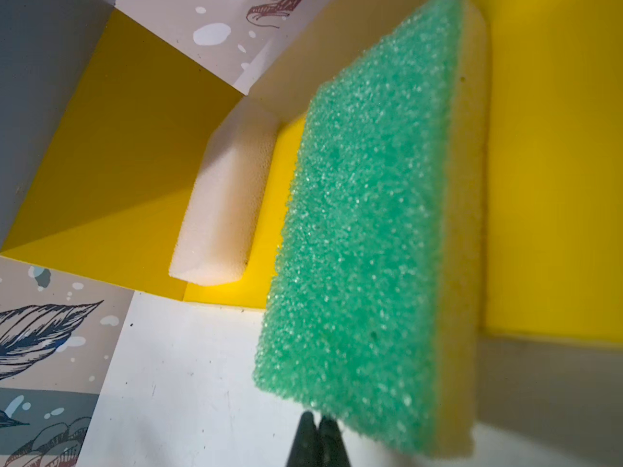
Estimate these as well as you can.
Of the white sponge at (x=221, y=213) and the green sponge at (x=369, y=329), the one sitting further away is the white sponge.
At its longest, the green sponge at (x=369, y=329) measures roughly 5 in.
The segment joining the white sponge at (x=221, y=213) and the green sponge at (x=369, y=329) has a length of 5 in.
